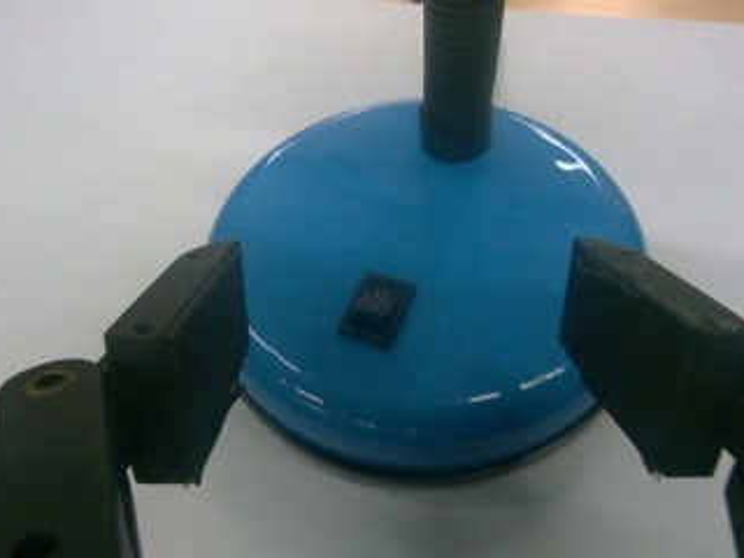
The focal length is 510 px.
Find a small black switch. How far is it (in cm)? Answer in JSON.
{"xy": [382, 298], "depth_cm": 14.0}
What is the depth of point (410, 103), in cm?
19.6
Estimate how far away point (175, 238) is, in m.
0.20
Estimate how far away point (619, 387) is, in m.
0.09
